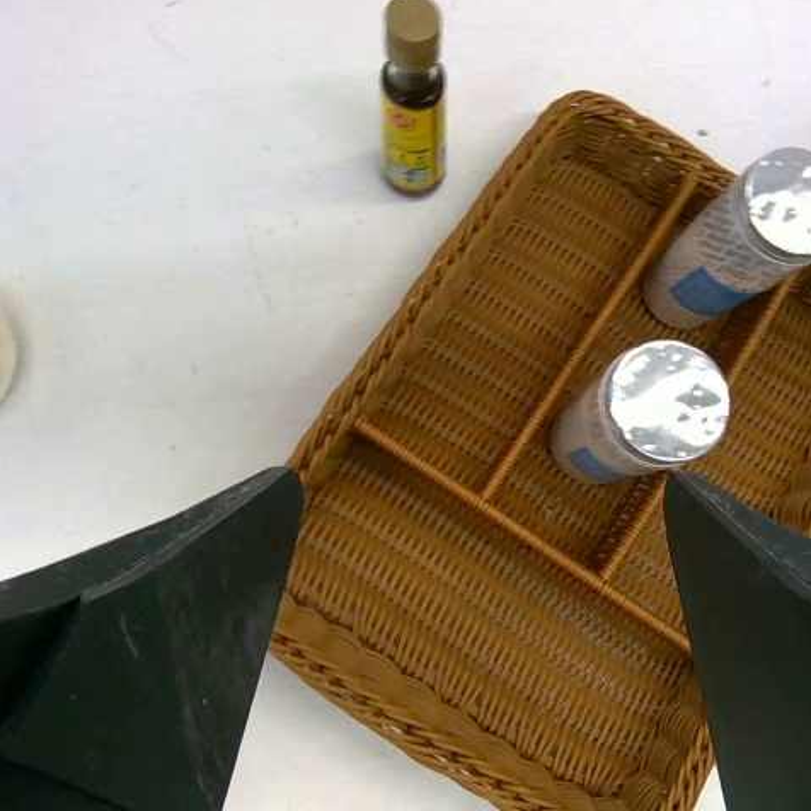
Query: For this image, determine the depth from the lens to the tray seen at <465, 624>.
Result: 42.1 centimetres
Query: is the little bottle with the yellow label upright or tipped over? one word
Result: Upright
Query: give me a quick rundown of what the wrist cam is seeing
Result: A brown woven basket with dividers sits on a white surface, with two silver-topped containers in it. A small dark bottle with a yellow label is on the surface outside the basket. Two dark gripper fingers show at the lower left and right edges.
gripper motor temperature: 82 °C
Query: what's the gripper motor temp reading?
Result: 82 °C
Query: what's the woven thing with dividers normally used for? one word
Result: Storage
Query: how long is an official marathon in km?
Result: About 42.2 km
